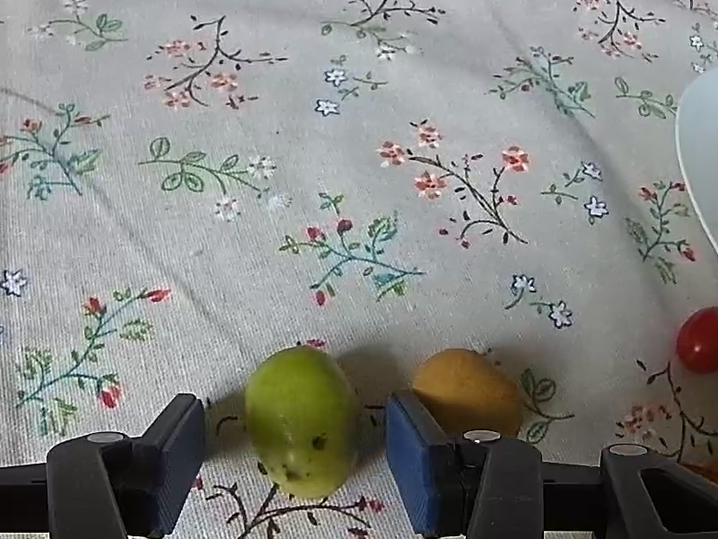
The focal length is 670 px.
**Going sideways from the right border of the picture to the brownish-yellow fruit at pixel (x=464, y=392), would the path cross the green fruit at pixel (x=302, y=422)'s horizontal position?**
No.

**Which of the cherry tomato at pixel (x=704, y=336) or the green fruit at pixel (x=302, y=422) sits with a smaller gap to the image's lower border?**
The green fruit.

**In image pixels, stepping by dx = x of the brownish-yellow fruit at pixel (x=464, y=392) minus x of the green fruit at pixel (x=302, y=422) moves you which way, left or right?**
Right.

